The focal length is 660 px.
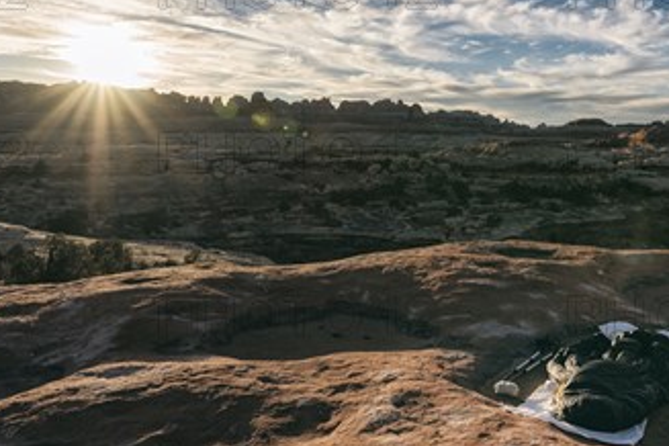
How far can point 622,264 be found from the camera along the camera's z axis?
37.6ft

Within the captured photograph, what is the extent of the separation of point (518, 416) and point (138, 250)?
67.1 feet

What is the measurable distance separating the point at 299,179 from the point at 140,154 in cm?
2007

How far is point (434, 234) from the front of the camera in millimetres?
31519

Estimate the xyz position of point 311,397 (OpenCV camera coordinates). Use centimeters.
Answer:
(-22, 175, 665)

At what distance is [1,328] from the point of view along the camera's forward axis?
30.4 ft

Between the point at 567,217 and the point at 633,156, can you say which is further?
the point at 633,156

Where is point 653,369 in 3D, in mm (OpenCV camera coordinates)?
(3307, 1513, 6738)

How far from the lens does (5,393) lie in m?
7.85

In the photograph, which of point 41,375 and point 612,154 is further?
point 612,154

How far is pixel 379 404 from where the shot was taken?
6.20 meters

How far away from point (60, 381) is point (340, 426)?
11.9ft

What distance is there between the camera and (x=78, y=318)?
31.4 feet

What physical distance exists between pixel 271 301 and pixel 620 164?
2281 inches

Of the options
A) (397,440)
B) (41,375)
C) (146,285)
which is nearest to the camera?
(397,440)

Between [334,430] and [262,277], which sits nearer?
[334,430]

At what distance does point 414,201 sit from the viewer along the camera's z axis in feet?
125

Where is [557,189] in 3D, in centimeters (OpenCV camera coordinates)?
(1409, -213, 4104)

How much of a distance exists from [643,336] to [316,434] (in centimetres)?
392

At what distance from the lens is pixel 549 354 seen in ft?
25.4

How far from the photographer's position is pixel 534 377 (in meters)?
7.37

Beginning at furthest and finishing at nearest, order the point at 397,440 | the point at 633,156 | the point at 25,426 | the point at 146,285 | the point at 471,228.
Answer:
the point at 633,156
the point at 471,228
the point at 146,285
the point at 25,426
the point at 397,440

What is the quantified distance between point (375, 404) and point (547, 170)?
164 feet
